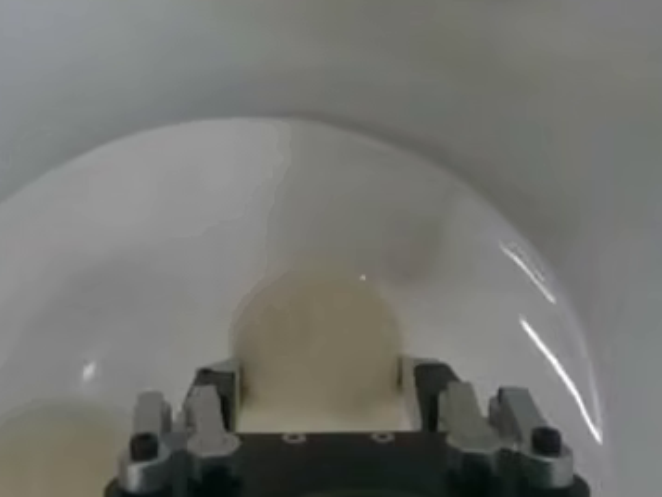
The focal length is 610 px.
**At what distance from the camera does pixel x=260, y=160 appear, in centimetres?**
Somewhere near 23.7 cm.

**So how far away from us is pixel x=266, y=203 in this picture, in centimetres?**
I'd estimate 24.2 cm.

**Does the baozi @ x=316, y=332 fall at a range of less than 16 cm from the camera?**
No.

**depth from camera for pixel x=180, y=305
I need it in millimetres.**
It's 242 mm away.

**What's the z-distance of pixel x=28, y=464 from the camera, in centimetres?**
Around 23.3 cm.

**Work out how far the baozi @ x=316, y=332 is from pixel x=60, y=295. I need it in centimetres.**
About 9.9 cm apart.

